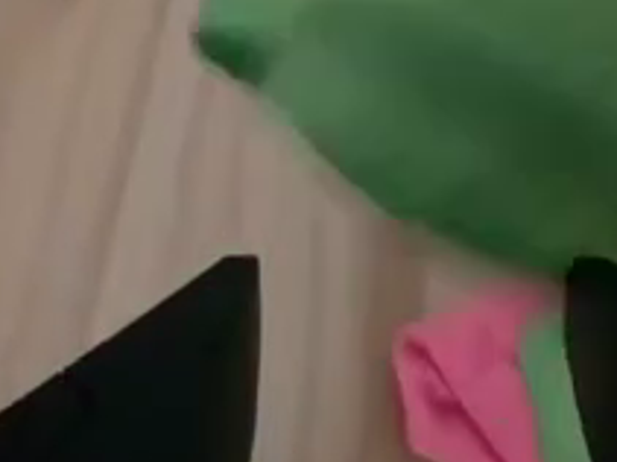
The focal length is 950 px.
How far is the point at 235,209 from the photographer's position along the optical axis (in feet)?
1.434

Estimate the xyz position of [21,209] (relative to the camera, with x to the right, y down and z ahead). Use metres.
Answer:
(-0.128, -0.011, 0.429)

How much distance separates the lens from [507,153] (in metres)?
0.104

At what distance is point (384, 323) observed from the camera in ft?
1.372

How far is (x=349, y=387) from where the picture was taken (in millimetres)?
405

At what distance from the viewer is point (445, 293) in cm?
42.6

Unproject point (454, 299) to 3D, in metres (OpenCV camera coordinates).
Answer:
(0.066, 0.030, 0.424)

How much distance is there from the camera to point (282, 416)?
0.397 metres

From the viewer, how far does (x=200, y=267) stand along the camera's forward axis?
0.423m

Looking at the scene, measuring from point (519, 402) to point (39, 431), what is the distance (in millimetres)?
327

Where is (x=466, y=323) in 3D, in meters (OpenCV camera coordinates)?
(0.066, 0.037, 0.394)

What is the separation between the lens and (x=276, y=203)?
440 millimetres

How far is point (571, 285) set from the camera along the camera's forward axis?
0.105 metres
